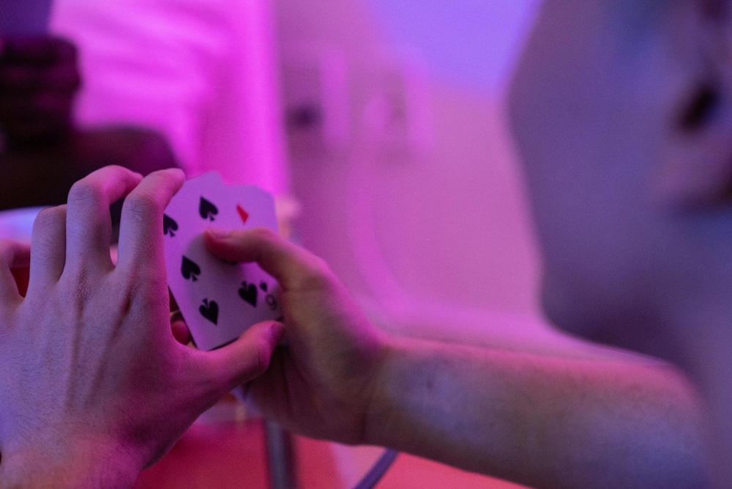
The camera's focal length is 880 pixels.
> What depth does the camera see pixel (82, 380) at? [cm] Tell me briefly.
Close to 38.6 centimetres.
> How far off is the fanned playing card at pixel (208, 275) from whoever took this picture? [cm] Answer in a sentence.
It's roughly 47.1 centimetres from the lens.
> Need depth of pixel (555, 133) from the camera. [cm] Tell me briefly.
Depth: 43.3 centimetres.
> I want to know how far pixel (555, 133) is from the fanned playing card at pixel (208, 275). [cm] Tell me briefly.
19.4 centimetres or so.
